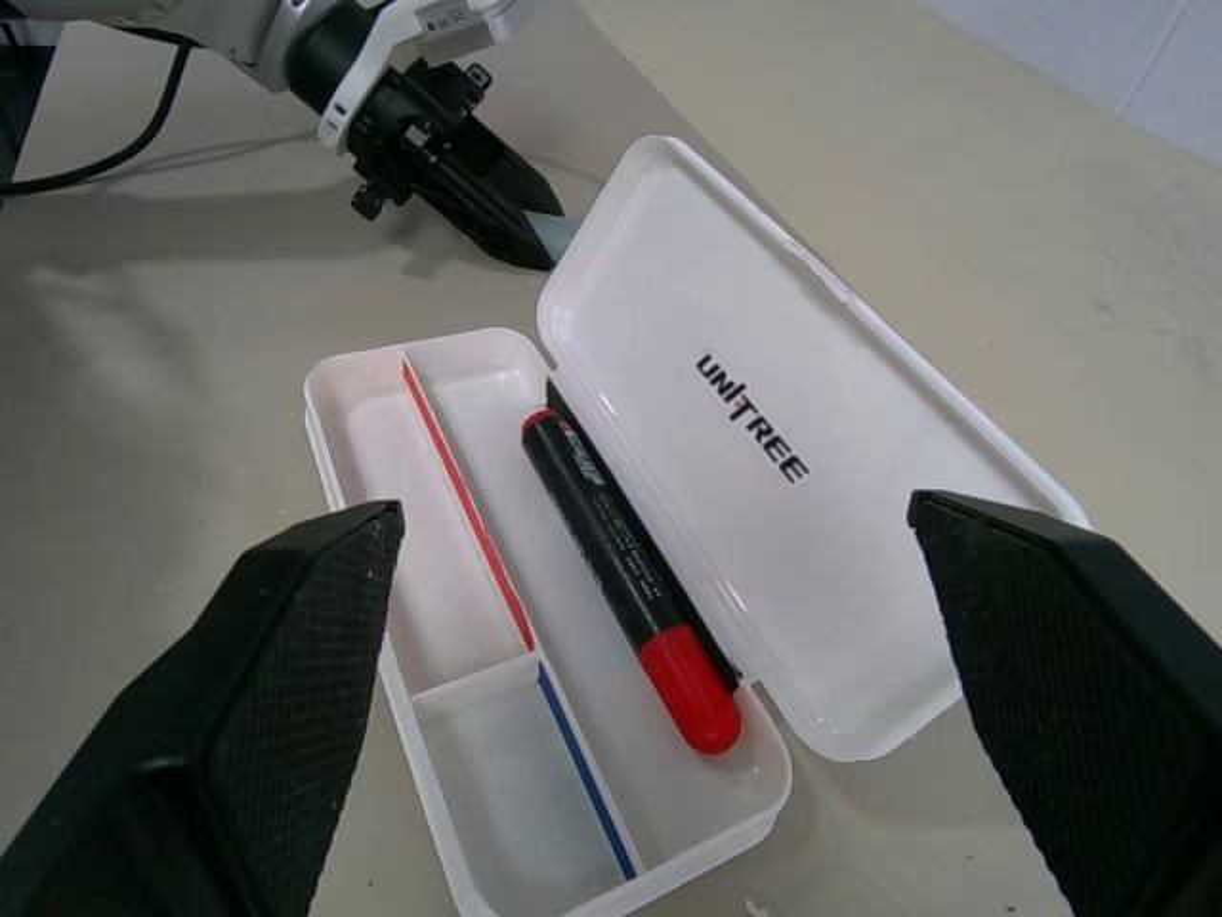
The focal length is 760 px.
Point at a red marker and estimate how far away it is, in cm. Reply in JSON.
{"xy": [632, 574], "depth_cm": 21.9}
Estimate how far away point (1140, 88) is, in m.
0.602
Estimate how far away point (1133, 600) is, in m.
0.067
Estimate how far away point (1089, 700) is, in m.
0.067
